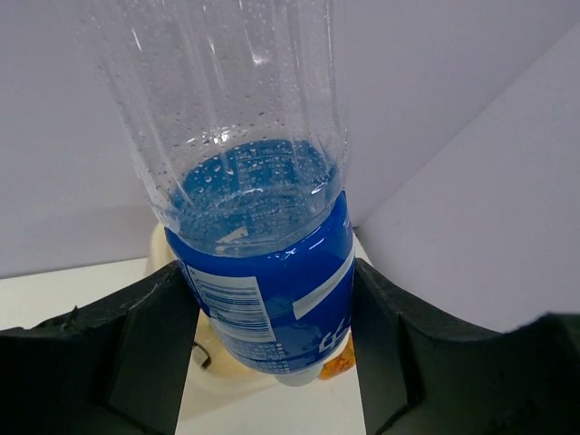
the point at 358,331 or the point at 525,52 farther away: The point at 525,52.
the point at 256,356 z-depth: 13 centimeters.
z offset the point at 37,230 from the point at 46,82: 15 centimeters.
